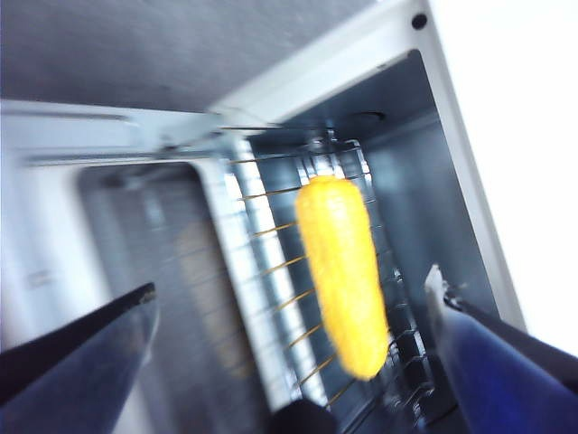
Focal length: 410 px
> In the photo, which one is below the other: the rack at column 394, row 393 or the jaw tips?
the rack at column 394, row 393
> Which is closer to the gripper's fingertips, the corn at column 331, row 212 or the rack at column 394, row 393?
rack
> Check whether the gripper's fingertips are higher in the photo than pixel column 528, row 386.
yes
